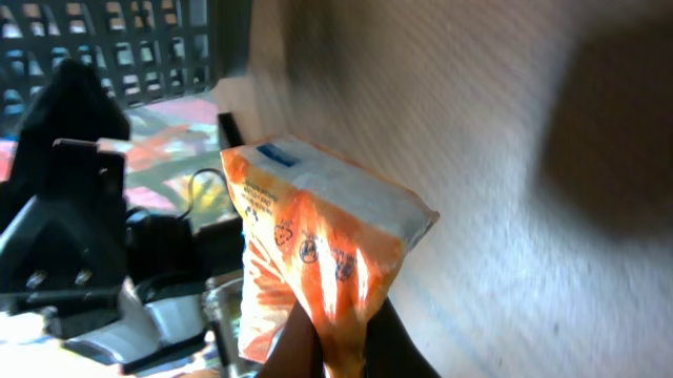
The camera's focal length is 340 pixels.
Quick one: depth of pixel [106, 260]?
About 7.9 inches.
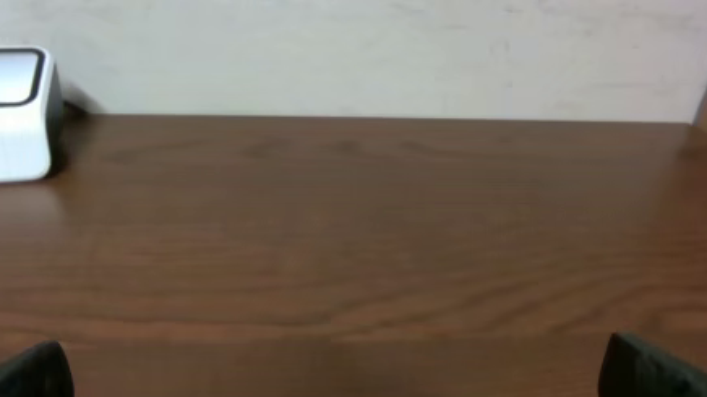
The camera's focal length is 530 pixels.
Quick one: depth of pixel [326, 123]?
About 23.3 inches.
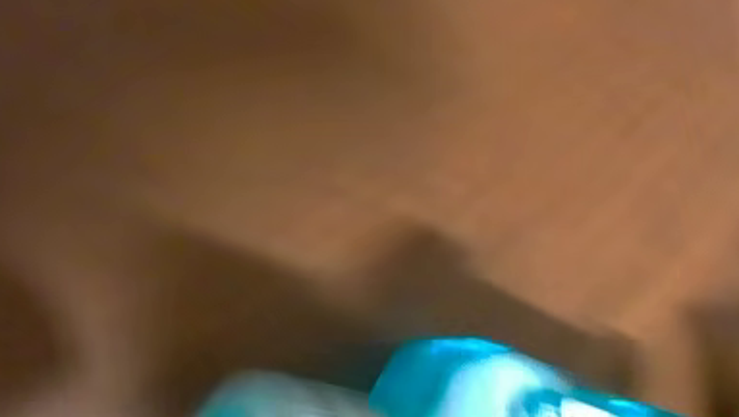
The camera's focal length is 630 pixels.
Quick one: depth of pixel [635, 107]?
About 9.3 inches.
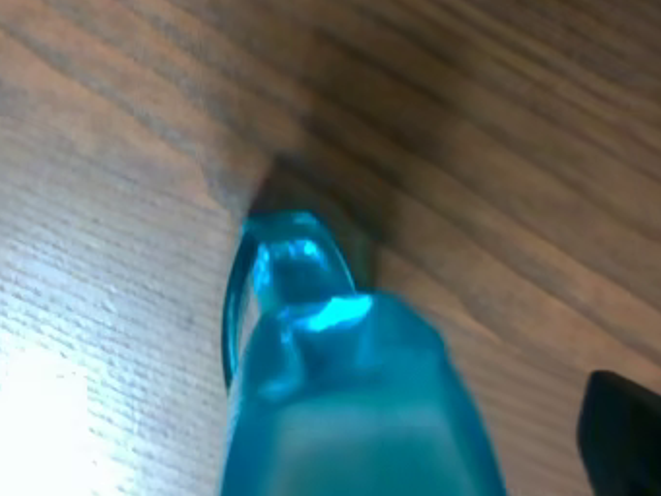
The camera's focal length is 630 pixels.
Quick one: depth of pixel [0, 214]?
About 7.1 inches.
